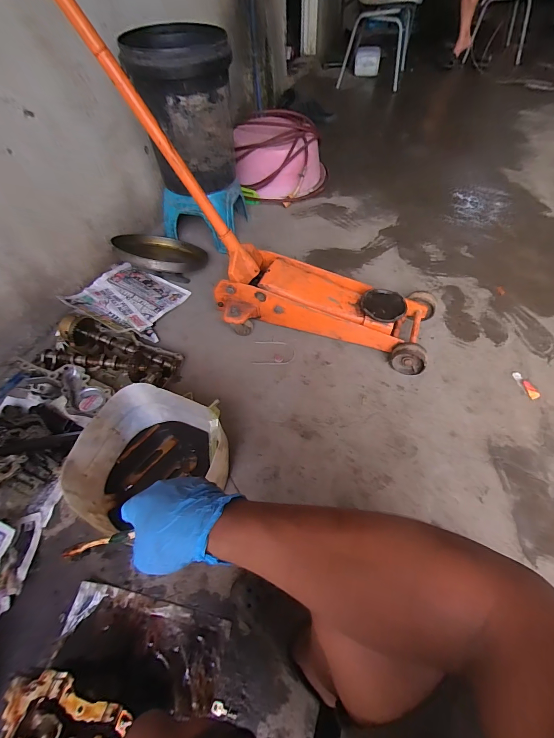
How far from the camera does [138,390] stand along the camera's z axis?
0.77 meters

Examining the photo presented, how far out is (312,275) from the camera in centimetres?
102.7

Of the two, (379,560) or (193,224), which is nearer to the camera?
(379,560)

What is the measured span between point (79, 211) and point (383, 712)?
1.29 metres

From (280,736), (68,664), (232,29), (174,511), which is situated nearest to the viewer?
(174,511)

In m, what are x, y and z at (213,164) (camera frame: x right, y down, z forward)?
(-0.206, -0.666, 1.082)

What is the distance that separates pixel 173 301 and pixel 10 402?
548 millimetres

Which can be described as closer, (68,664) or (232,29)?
(68,664)

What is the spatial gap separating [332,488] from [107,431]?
0.54 m

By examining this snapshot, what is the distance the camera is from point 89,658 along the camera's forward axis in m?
0.61

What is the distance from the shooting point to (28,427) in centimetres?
82.6

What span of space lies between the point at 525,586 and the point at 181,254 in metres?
1.33

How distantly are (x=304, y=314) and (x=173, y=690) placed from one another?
0.87m

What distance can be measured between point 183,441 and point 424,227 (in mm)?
1257

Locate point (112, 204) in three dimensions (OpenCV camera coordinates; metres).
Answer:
(-0.572, -0.572, 1.153)

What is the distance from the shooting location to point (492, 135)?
1890 millimetres

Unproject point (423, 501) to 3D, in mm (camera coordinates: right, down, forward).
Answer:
(334, 302, 754)

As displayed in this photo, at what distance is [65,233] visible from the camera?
996mm

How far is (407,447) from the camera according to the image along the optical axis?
83.5cm

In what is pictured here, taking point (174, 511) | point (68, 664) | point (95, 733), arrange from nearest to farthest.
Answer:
point (174, 511)
point (95, 733)
point (68, 664)

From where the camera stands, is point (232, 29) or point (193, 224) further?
point (232, 29)

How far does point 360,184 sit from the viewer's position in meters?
1.55

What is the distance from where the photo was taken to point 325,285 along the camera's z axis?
1009 mm
